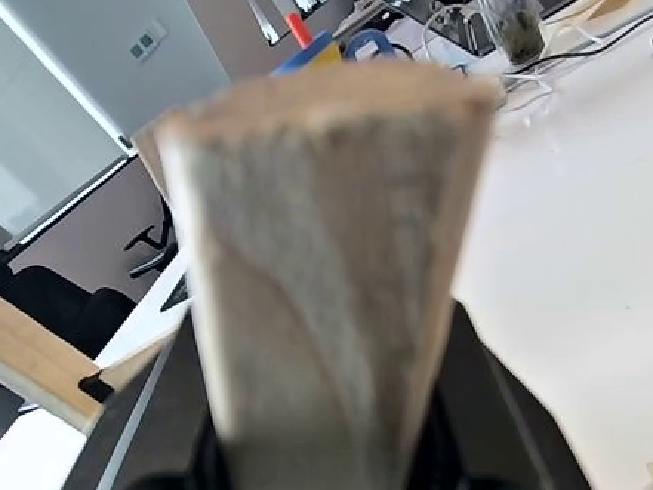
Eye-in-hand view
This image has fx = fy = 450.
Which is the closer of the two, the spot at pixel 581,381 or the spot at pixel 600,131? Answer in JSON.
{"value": "spot at pixel 581,381"}

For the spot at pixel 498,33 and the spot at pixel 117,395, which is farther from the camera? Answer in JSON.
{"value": "spot at pixel 498,33"}

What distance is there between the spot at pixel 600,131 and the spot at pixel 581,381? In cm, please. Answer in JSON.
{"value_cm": 27.2}

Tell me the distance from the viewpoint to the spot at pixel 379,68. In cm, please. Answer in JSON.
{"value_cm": 6.2}

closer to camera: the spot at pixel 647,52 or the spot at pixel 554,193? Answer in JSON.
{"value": "spot at pixel 554,193"}

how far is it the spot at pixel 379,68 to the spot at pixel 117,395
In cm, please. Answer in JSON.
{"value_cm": 5.9}

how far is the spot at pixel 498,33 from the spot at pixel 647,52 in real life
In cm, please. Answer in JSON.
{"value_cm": 22.0}

